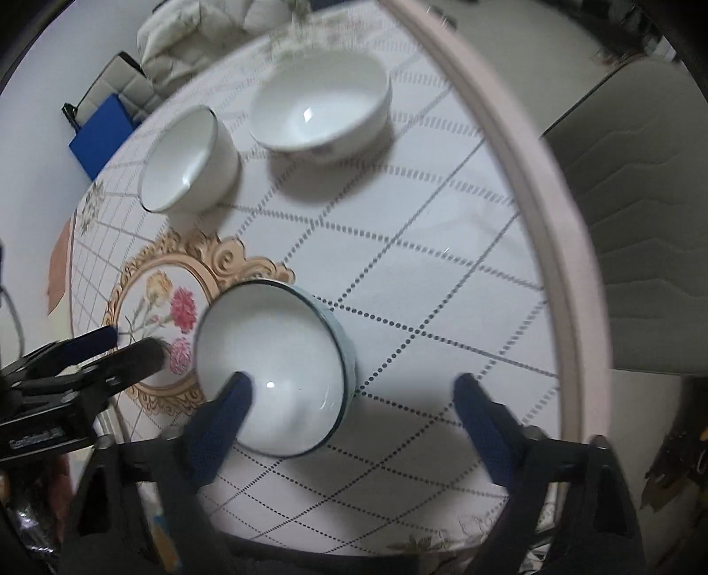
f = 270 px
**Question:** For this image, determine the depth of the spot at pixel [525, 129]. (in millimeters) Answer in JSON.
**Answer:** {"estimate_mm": 163}

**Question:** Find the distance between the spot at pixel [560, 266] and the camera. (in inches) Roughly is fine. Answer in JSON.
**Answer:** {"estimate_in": 6}

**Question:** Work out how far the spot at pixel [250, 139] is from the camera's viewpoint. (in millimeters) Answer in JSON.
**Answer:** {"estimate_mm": 232}

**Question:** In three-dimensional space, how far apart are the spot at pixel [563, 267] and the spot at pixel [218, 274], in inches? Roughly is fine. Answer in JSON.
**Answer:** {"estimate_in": 12}

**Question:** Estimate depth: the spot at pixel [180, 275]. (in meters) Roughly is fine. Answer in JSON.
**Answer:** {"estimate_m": 0.25}

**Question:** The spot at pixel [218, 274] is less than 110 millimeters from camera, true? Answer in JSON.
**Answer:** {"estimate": false}

